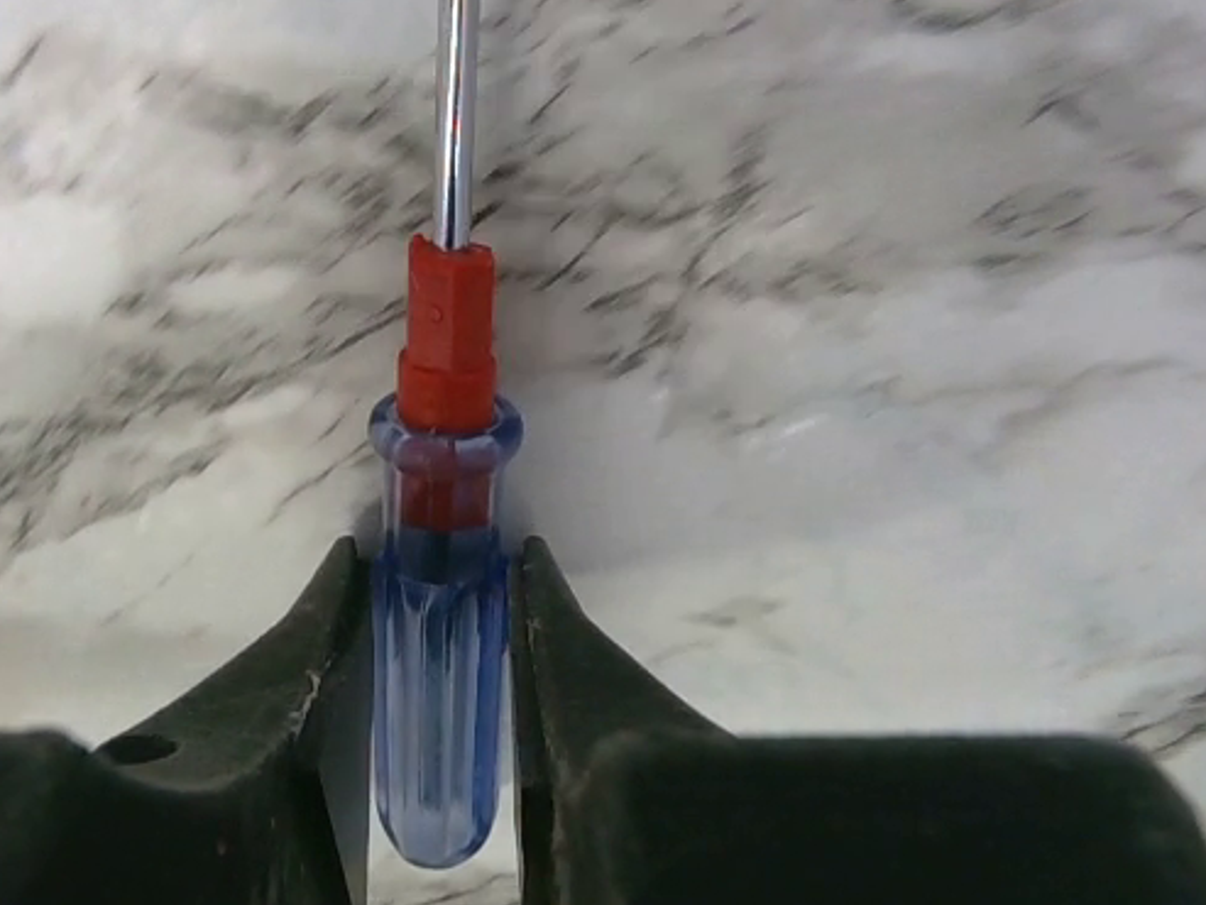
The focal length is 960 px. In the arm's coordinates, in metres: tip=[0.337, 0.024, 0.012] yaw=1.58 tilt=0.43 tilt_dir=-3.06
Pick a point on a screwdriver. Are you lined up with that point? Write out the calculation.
Screwdriver: pixel (446, 434)
Going straight down, the gripper lands at: (461, 560)
Error right in the image ≈ 0.000 m
Error up in the image ≈ 0.027 m
Image right, in the arm's axes = (cos(yaw), sin(yaw)) = (cos(1.58), sin(1.58)) = (-0.009, 1.000)
Image up, in the arm's axes = (-sin(yaw), cos(yaw)) = (-1.000, -0.009)
Move = error right × image right + error up × image up = 0.000 × (-0.009, 1.000) + 0.027 × (-1.000, -0.009) = (-0.027, 0.000) m
New position = tip + move = (0.337, 0.024) + (-0.027, 0.000) = (0.310, 0.024) m
Distance to move = √((-0.027)² + 0.000²) = 0.027 m
Lined up (within 0.02 m)? 0.027 ≥ 0.02, so no
